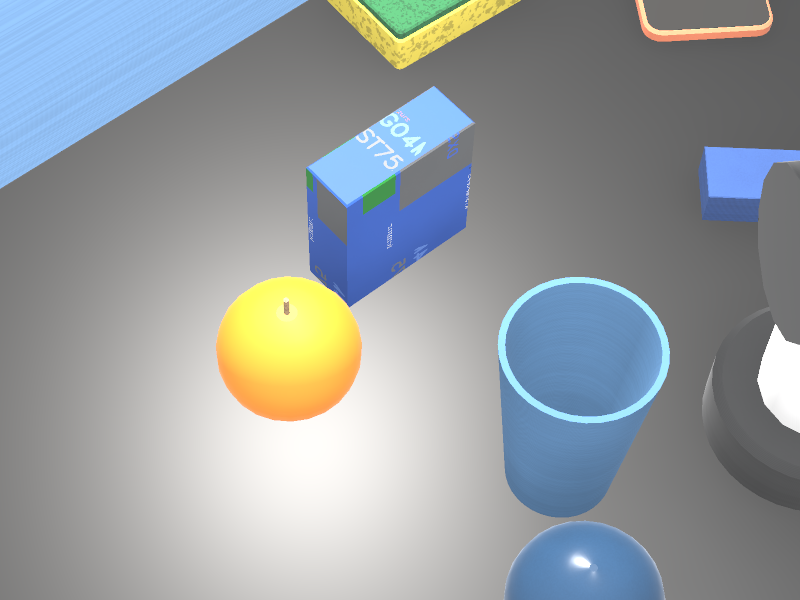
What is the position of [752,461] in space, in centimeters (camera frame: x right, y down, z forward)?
(15.6, 7.1, 75.3)

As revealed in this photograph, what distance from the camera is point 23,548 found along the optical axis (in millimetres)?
752

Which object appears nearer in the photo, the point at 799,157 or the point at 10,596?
the point at 10,596

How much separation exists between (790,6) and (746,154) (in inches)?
5.07

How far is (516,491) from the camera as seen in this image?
76.5 cm

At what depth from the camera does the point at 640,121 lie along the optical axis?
89.3 centimetres

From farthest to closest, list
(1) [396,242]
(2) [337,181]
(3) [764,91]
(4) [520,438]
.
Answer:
(3) [764,91]
(1) [396,242]
(2) [337,181]
(4) [520,438]

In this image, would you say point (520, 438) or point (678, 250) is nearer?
point (520, 438)

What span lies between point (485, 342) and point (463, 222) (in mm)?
67

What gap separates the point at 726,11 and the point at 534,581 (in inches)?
15.03

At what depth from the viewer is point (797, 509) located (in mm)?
766

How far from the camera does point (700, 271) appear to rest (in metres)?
0.842

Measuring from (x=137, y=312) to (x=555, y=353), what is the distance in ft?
0.686

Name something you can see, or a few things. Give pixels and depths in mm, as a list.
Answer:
- cup [577, 373]: 757 mm

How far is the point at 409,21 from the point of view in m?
0.887

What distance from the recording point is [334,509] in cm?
76.6

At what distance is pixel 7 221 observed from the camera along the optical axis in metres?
0.849

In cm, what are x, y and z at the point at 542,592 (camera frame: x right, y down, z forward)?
(5.7, 11.7, 68.2)
